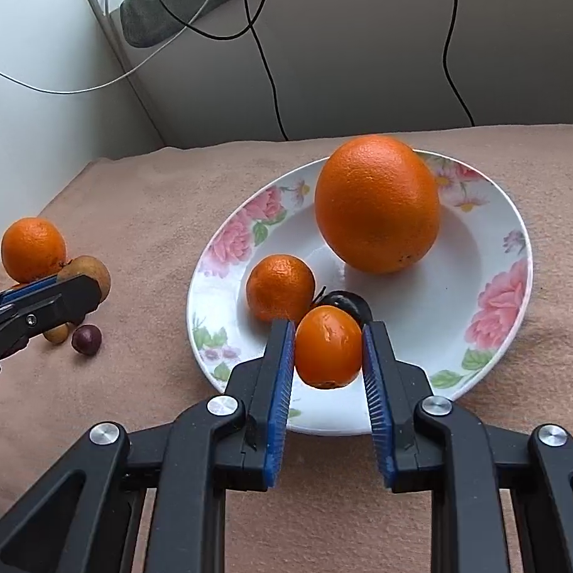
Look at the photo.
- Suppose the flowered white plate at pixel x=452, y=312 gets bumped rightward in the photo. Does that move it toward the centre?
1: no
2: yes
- 1
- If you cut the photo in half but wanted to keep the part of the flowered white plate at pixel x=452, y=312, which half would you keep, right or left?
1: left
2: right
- 2
